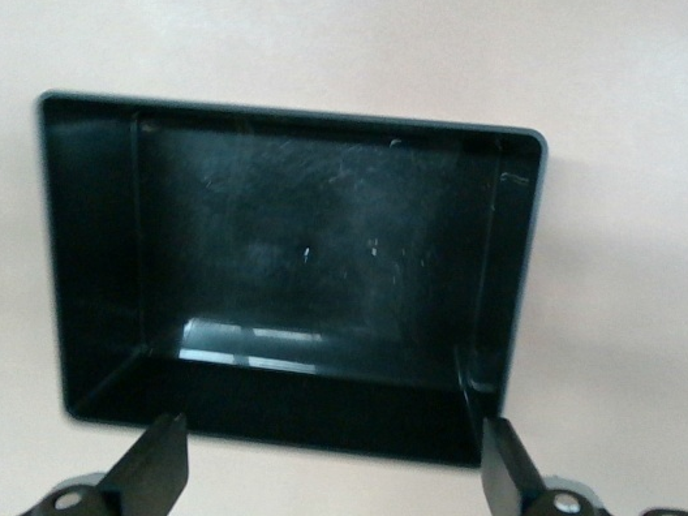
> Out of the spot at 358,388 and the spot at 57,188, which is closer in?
The spot at 57,188
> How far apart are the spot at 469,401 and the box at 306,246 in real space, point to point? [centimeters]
18.5 cm
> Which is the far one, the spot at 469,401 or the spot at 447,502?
The spot at 447,502
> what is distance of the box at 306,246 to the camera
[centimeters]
41.9 cm
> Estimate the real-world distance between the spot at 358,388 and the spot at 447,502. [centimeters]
15.9 cm
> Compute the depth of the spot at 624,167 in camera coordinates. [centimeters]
38.5 cm
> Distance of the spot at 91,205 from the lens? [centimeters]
38.1 cm
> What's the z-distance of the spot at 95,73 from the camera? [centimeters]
42.3 cm
